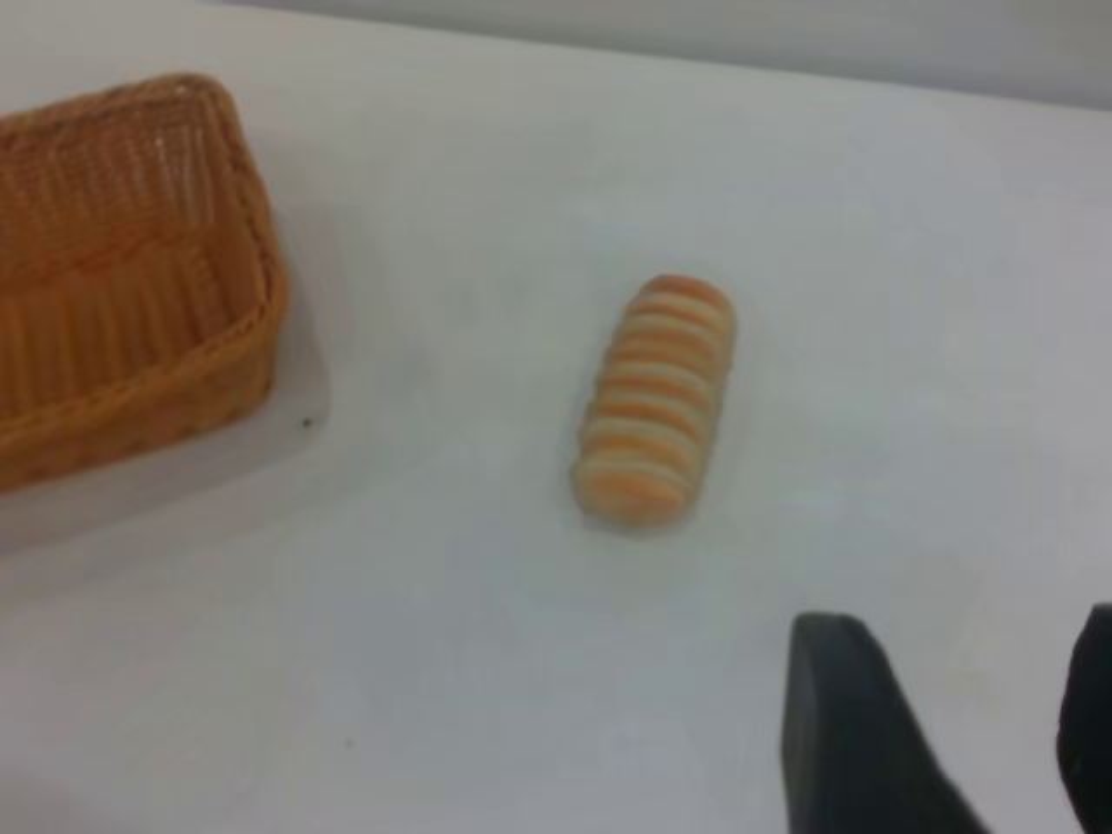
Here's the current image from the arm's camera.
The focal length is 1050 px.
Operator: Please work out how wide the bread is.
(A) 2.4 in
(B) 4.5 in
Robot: A
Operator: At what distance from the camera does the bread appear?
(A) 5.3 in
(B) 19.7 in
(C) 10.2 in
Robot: B
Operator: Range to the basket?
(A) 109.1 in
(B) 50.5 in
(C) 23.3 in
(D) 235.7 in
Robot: C
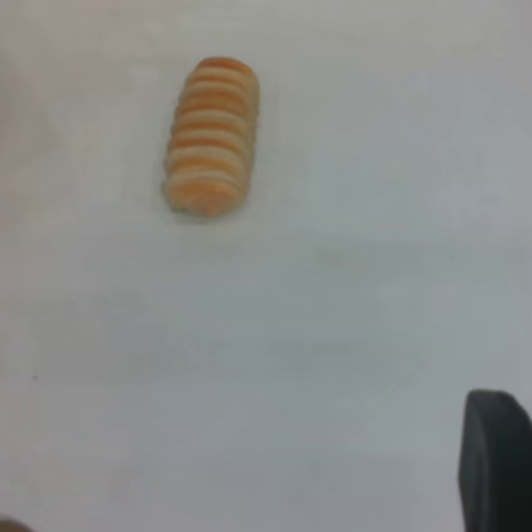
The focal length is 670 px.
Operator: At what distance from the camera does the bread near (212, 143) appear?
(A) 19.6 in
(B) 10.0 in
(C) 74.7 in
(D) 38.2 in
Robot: A
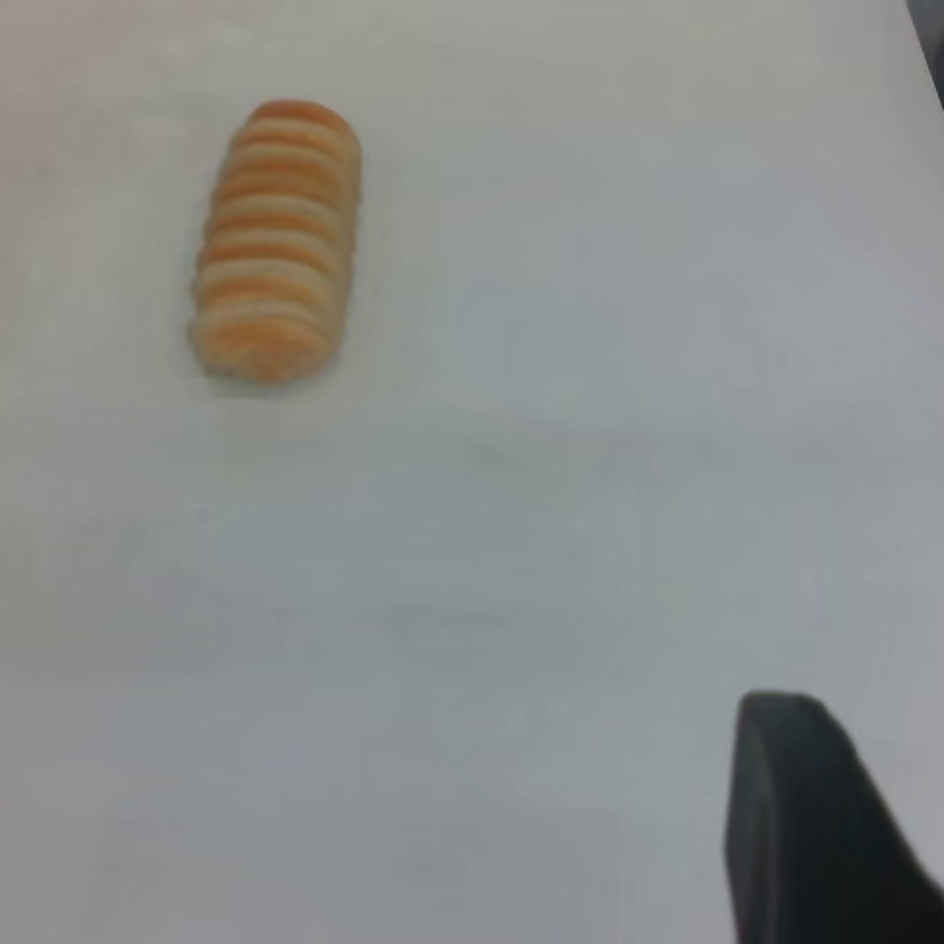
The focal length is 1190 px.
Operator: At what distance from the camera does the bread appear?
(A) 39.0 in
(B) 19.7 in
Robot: B
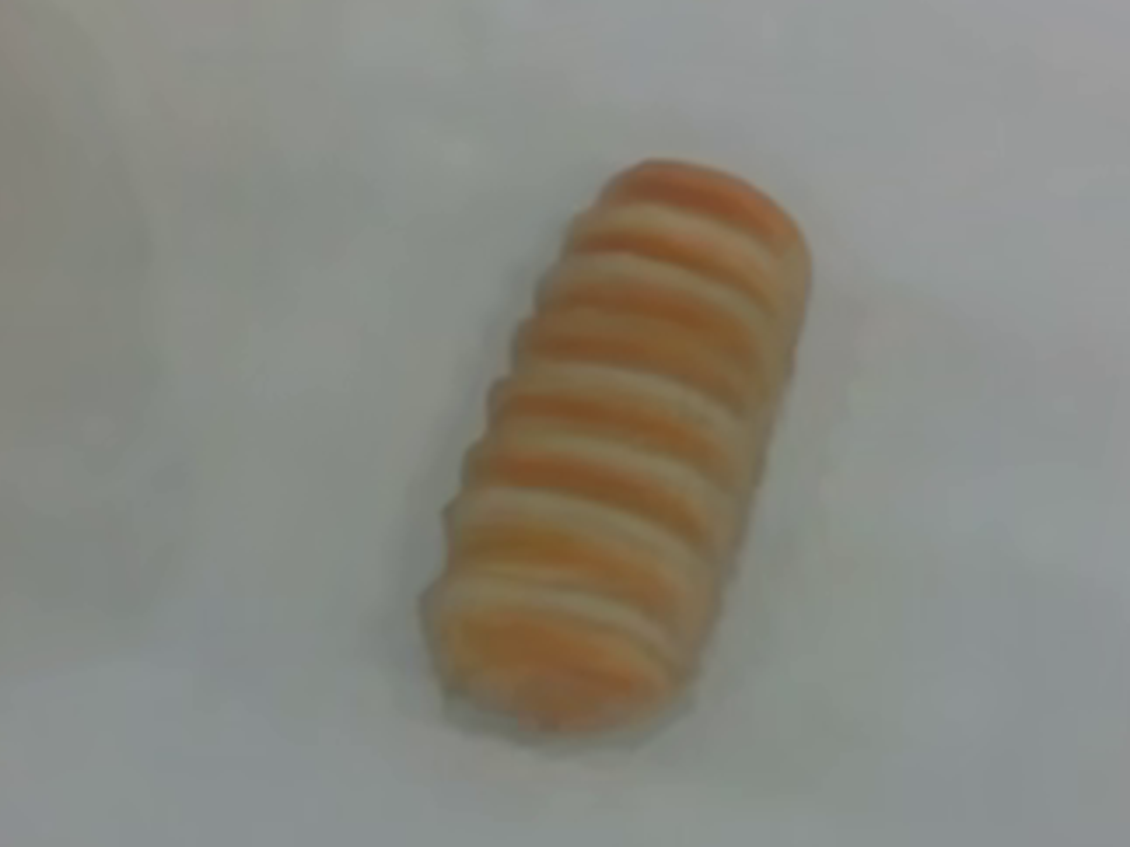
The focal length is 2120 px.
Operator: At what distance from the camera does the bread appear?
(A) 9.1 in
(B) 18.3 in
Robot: B
